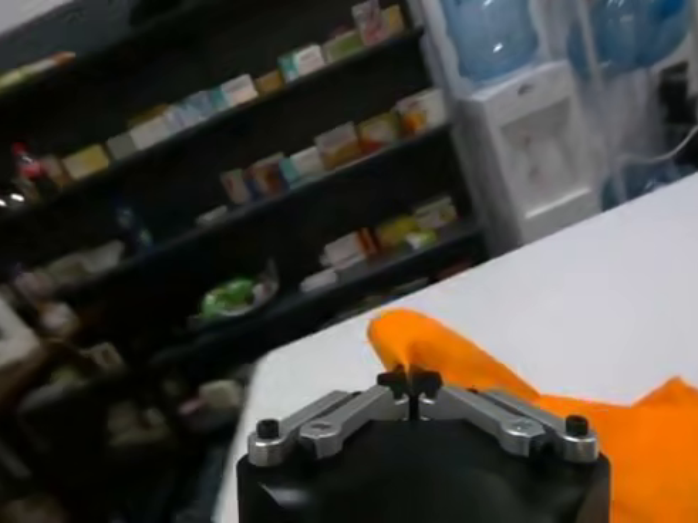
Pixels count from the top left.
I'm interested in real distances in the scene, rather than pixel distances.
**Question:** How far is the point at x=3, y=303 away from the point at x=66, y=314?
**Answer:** 0.17 m

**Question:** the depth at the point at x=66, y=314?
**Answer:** 1.54 m

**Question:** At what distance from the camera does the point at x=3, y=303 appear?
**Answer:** 1.50 m

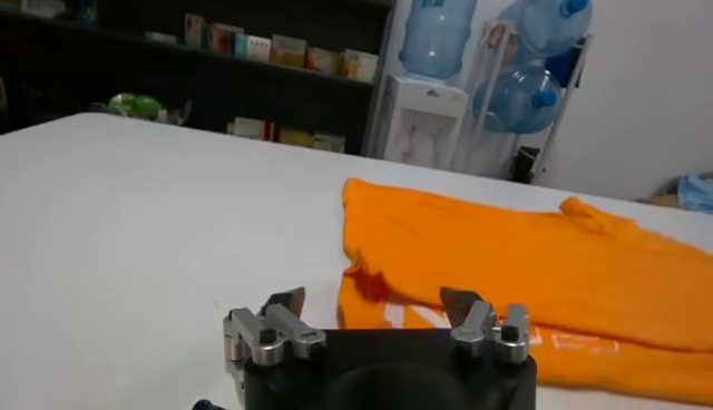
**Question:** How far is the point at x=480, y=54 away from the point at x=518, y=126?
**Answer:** 0.40 m

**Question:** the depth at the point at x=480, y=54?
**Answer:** 1.63 m

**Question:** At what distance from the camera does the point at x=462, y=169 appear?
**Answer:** 1.94 m

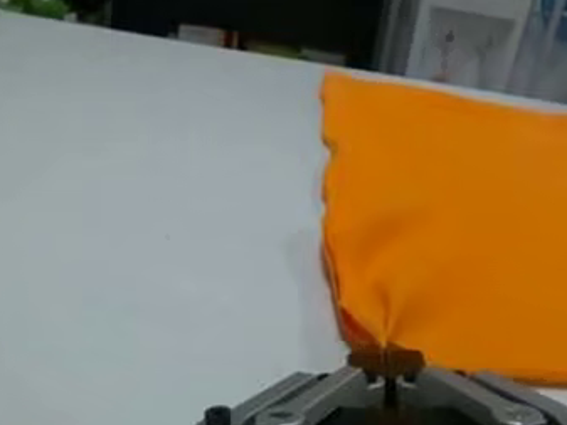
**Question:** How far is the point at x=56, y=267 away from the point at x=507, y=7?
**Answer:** 1.41 m

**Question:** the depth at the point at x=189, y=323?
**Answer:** 0.25 m

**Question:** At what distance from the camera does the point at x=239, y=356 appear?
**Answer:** 0.23 m

